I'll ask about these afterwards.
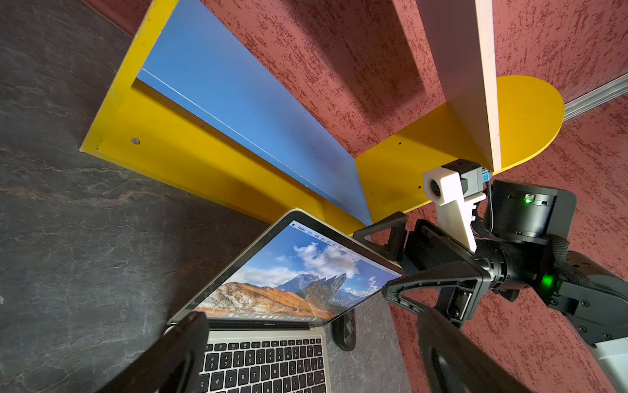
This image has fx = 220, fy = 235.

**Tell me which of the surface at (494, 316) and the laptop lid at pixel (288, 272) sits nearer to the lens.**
the laptop lid at pixel (288, 272)

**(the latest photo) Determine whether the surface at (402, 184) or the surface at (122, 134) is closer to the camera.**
the surface at (122, 134)

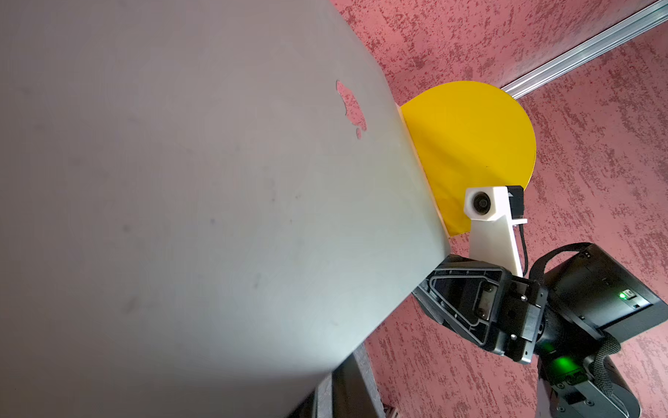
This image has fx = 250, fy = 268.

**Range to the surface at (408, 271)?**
approximately 5.9 inches

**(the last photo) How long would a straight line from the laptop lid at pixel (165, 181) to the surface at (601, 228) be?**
approximately 33.3 inches

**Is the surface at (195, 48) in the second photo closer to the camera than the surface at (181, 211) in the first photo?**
yes

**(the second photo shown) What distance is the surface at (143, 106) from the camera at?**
approximately 2.0 inches

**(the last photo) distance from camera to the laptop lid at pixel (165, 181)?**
approximately 2.0 inches

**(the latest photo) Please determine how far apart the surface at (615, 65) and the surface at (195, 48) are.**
approximately 34.8 inches

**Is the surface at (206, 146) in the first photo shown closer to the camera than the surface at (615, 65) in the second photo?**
yes

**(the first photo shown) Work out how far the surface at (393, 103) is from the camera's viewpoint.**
approximately 23.4 inches

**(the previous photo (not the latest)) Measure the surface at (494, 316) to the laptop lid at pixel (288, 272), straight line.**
approximately 29.2 inches

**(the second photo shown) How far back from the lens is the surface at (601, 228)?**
approximately 23.4 inches

